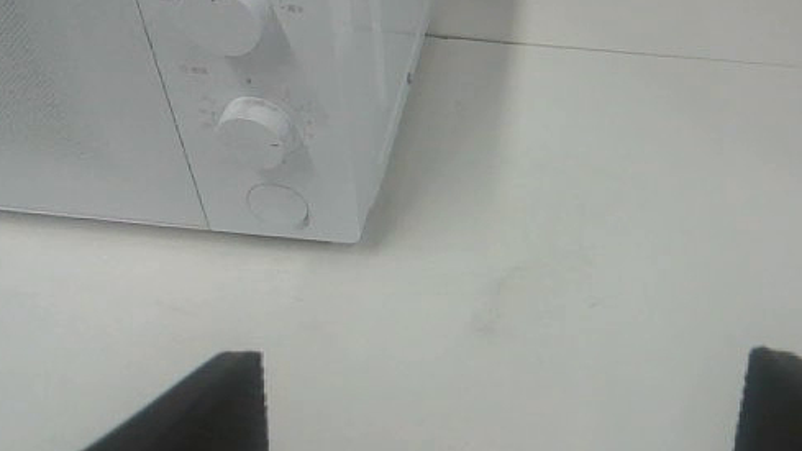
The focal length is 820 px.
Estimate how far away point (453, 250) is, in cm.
51.5
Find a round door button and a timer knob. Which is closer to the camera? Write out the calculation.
Round door button: pixel (279, 205), depth ≈ 46.5 cm
Timer knob: pixel (225, 9), depth ≈ 36.0 cm
Compare the depths: 36.0 < 46.5
Answer: timer knob
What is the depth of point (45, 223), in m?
0.52
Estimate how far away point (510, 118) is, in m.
0.60
